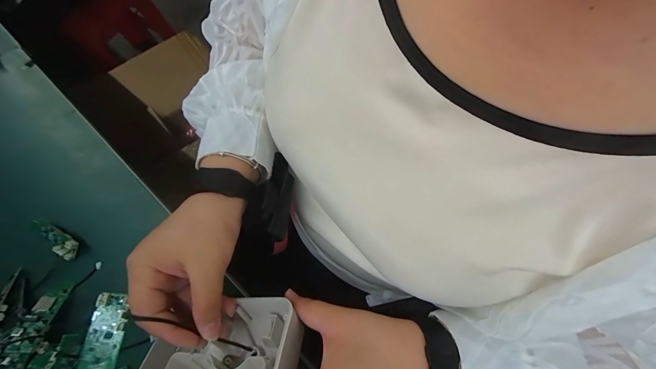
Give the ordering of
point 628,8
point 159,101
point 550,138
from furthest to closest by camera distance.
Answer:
point 159,101 > point 550,138 > point 628,8

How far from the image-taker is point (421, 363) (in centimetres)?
22.9

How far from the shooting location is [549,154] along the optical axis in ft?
0.473

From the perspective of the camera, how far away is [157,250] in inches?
8.73

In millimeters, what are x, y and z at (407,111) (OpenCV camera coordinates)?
(50, -47, 184)

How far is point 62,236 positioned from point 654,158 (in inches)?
19.28

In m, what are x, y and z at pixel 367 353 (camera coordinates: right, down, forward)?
(0.030, 0.132, 0.226)

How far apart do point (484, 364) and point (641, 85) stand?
0.706ft

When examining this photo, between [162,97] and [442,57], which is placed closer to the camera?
[442,57]

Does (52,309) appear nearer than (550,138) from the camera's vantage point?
No

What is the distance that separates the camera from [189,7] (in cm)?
151.4

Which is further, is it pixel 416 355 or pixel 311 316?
pixel 311 316

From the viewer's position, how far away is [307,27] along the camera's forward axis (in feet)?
0.660

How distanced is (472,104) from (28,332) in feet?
1.419

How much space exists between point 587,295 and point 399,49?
173mm

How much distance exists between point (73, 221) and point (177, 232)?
0.219 metres

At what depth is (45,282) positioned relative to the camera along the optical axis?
31.8cm

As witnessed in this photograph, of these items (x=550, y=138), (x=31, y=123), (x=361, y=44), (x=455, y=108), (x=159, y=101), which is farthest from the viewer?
(x=159, y=101)

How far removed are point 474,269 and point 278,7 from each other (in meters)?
0.234

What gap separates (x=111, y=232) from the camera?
1.129 feet

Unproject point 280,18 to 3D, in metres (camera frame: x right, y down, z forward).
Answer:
(-0.036, -0.127, 0.222)

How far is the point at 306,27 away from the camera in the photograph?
20.1cm

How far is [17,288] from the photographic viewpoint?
30.8cm
